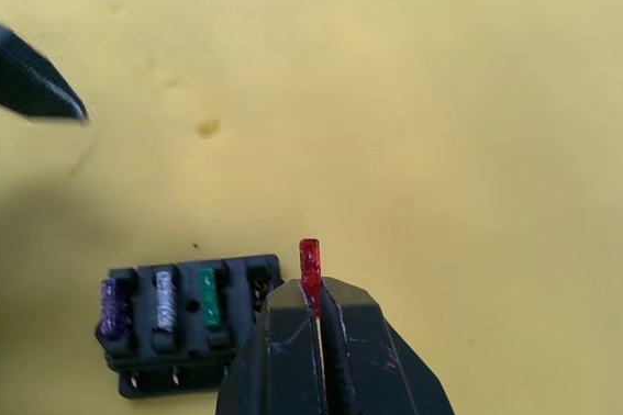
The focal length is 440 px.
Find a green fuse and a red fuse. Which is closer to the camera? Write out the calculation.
Green fuse: at (209, 288), depth ≈ 14.9 cm
Red fuse: at (311, 276), depth ≈ 9.4 cm
Compare the depths: 9.4 < 14.9
Answer: red fuse
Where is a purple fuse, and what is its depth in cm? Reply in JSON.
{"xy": [113, 309], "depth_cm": 14.4}
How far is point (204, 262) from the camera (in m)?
0.156
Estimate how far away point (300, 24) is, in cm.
23.7
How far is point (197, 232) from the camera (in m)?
0.189
